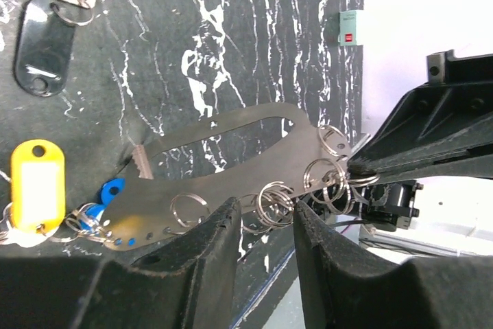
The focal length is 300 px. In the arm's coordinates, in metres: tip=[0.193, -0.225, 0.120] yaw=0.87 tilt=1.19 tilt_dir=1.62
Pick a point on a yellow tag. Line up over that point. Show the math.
Yellow tag: at (38, 172)
Spot straight below the gripper: (250, 199)
Error right in the picture ~ -0.052 m
Error up in the picture ~ 0.014 m
Picture right, in the arm's axes = (cos(yaw), sin(yaw)) = (cos(0.87), sin(0.87)) = (0.645, 0.764)
Picture up, in the arm's axes = (-sin(yaw), cos(yaw)) = (-0.764, 0.645)
Move = error right * picture right + error up * picture up = -0.052 * (0.645, 0.764) + 0.014 * (-0.764, 0.645) = (-0.044, -0.031) m
New position = tip + move = (0.193, -0.225) + (-0.044, -0.031) = (0.149, -0.256) m
Distance to move = sqrt((-0.044)**2 + (-0.031)**2) = 0.054 m
Lined up before the move (within 0.02 m)? 0.054 >= 0.02, so no
